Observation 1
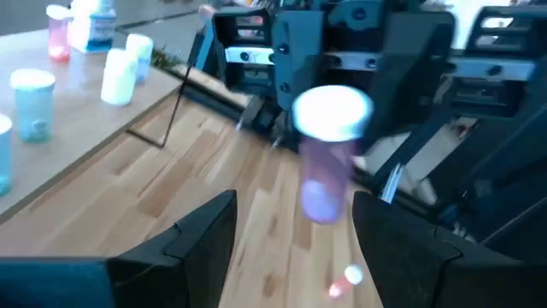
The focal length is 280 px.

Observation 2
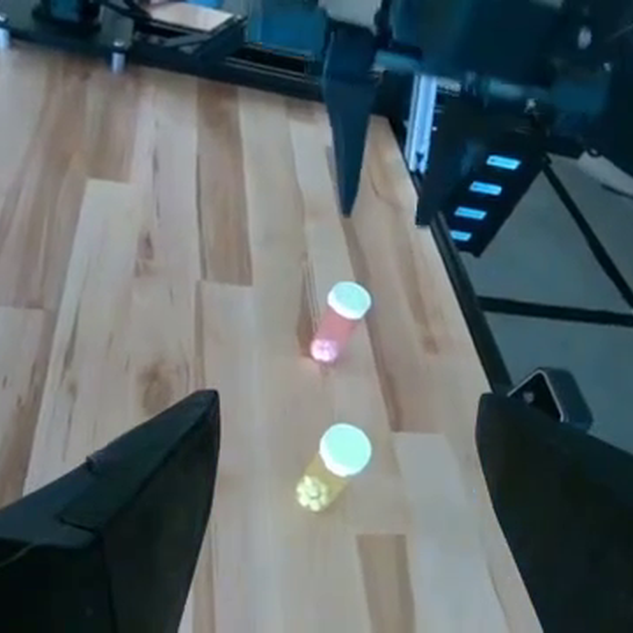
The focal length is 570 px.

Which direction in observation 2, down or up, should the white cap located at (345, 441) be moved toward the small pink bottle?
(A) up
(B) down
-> (A) up
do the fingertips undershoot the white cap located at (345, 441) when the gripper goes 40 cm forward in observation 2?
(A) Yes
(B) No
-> (B) No
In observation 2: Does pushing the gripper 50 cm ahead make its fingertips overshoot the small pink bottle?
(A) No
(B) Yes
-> (B) Yes
